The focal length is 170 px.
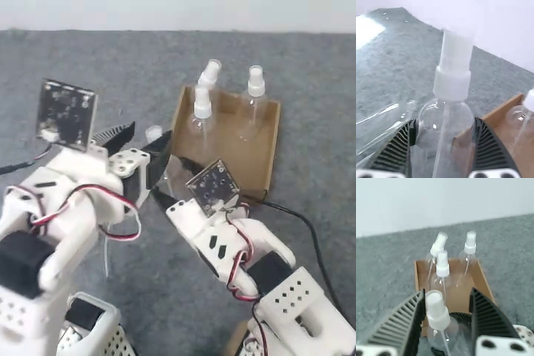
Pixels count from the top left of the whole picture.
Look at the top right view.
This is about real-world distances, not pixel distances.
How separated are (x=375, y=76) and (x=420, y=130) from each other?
0.983 ft

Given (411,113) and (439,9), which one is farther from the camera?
(439,9)

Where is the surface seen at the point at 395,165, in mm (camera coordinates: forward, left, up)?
(86, 25, -38)

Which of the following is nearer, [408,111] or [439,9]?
[408,111]

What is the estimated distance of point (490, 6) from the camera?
48.3 centimetres

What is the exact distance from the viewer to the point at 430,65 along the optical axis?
17.29 inches

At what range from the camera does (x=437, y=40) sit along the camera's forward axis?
54.4cm

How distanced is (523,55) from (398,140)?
48.4 centimetres

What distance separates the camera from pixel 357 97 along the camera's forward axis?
1.090ft

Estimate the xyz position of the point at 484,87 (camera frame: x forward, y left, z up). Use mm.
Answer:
(409, -96, 4)

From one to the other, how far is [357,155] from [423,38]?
15.30 inches

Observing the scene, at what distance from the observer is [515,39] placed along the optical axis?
479mm

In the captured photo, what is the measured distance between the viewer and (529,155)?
0.955 ft

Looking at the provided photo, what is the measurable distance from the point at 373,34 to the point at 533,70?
0.493m

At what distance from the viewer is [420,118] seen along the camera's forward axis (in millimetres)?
125

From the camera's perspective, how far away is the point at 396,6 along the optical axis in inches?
28.02

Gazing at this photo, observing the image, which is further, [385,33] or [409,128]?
[385,33]
